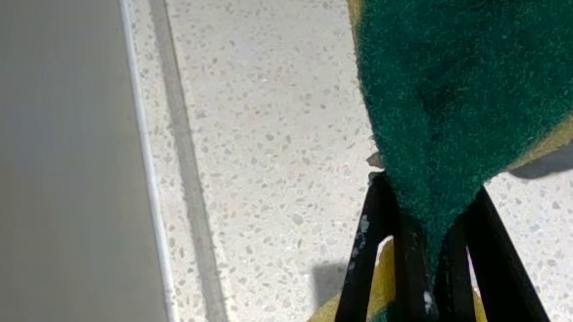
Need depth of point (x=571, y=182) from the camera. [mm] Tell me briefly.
About 307 mm from the camera.
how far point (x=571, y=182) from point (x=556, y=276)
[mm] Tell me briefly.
51 mm
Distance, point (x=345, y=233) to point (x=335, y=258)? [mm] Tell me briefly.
Approximately 14 mm.
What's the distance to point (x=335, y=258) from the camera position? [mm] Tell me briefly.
Roughly 313 mm from the viewpoint.
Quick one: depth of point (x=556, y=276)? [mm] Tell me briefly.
Approximately 287 mm.
